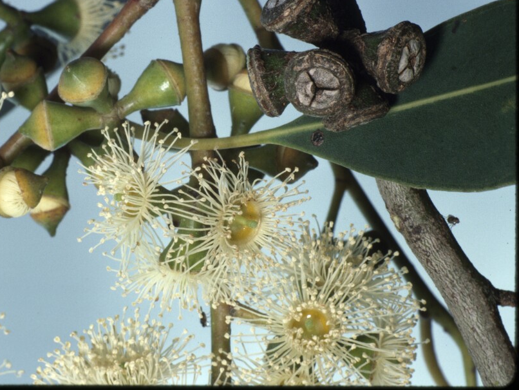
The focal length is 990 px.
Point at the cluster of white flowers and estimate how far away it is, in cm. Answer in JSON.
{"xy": [252, 265], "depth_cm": 14.6}
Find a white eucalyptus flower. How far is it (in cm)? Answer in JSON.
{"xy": [333, 316], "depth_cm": 14.5}
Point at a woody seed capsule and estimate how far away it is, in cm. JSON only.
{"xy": [300, 10], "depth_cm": 12.8}
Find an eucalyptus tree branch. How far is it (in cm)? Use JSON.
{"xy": [196, 105], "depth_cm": 14.3}
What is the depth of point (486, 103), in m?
0.131
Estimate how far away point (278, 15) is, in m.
0.128
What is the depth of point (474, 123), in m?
0.132
